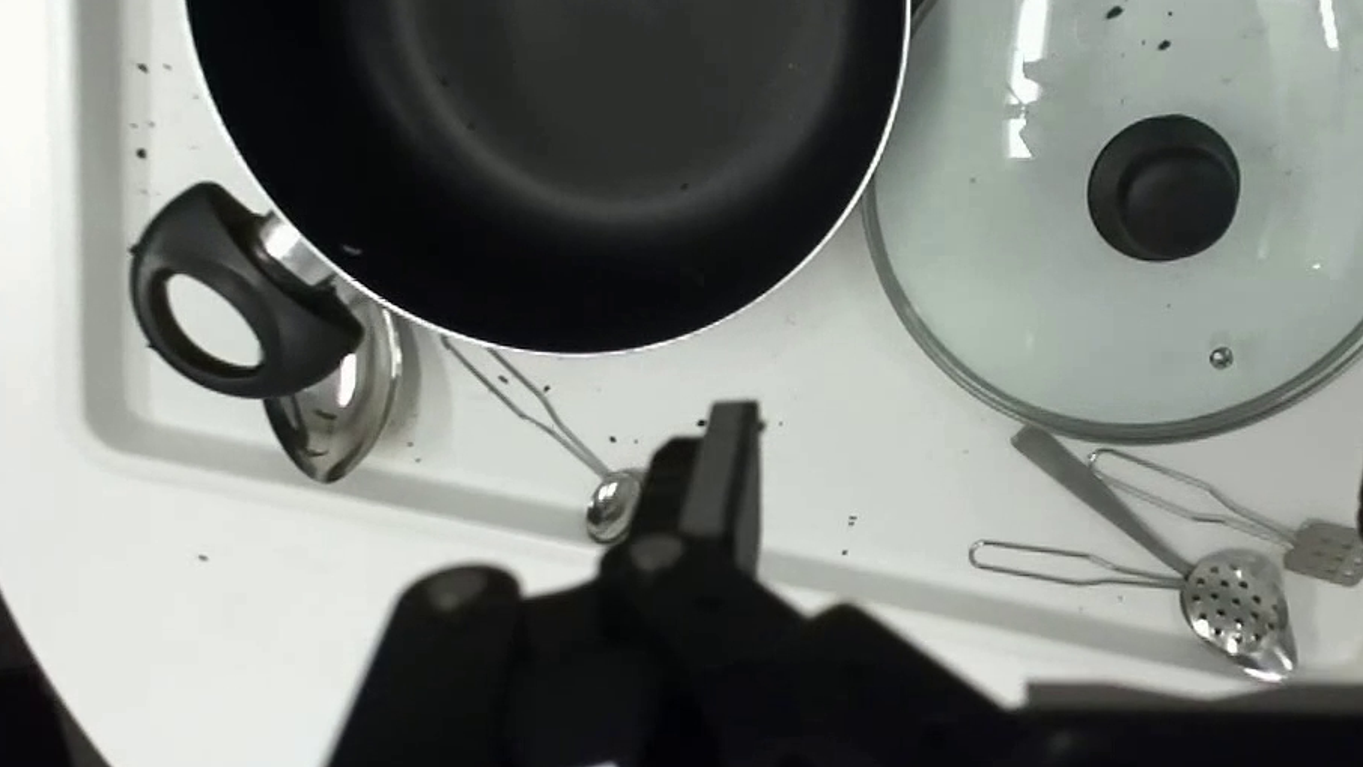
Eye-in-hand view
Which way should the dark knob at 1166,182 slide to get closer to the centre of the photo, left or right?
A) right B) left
B) left
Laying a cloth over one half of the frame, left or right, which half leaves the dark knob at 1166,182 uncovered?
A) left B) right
A) left
